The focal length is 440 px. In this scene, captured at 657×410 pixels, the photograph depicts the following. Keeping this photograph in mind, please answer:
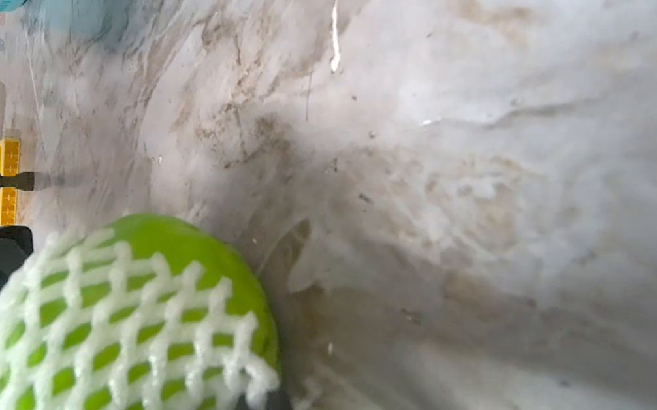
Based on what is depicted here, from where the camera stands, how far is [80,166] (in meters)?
0.28

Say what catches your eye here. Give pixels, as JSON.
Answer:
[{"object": "foam net", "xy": [86, 388]}, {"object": "custard apple", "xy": [228, 279]}]

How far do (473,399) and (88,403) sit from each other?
7.4cm

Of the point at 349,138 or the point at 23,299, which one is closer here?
the point at 23,299

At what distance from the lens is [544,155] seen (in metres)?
0.08

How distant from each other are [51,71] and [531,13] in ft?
1.23

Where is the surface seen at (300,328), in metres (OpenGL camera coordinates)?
(-0.009, -0.032, -0.128)

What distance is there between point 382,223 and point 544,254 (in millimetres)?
34

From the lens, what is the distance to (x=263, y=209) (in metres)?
0.14

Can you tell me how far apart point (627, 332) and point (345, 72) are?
0.241 feet

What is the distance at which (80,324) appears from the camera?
86 mm

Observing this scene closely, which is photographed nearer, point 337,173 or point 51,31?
point 337,173

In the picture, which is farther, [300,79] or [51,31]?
[51,31]

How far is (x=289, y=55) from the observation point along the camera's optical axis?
12.6cm

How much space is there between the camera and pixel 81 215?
277 mm

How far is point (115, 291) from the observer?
93mm

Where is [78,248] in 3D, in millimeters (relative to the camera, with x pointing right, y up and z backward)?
(-59, -10, -97)

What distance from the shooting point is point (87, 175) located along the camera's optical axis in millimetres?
264
